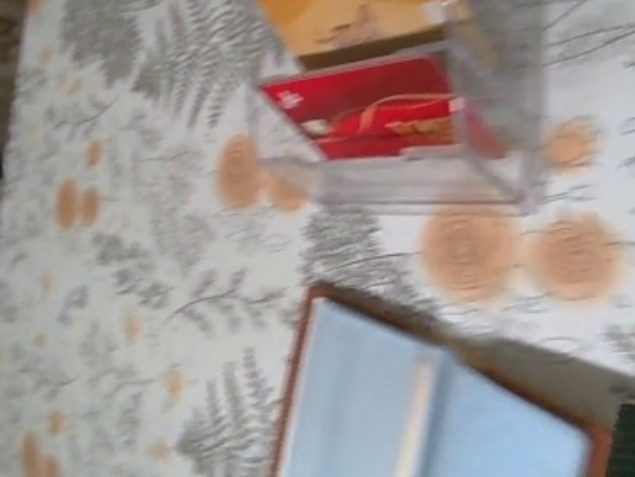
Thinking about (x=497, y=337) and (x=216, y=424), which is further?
(x=216, y=424)

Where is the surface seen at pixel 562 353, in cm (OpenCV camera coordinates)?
(8.2, 3.8, 24.2)

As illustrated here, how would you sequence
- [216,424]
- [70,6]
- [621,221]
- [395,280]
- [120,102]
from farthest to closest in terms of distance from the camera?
[70,6] → [120,102] → [216,424] → [395,280] → [621,221]

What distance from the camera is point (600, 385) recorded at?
0.233 meters

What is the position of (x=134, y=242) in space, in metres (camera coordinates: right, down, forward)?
(-0.120, 0.003, 0.450)

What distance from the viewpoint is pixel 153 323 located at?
42.7 centimetres

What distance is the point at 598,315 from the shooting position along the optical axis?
0.767 feet

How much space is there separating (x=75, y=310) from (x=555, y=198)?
0.374 m

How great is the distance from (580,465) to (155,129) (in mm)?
317

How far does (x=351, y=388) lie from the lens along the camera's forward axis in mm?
294

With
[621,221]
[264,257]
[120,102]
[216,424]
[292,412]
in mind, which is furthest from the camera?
[120,102]

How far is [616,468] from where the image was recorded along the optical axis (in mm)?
99

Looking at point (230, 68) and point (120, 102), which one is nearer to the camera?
point (230, 68)

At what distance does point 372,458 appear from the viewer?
285 mm

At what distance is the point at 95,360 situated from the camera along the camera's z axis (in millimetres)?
481

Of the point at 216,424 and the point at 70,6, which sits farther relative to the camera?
the point at 70,6

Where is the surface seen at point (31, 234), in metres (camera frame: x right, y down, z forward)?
(-0.242, -0.004, 0.574)

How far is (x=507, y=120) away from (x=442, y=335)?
8.7 centimetres

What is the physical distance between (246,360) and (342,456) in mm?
86

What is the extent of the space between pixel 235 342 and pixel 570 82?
212 millimetres

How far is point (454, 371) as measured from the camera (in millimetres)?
255

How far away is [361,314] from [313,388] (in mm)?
39

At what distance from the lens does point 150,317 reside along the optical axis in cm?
43.1
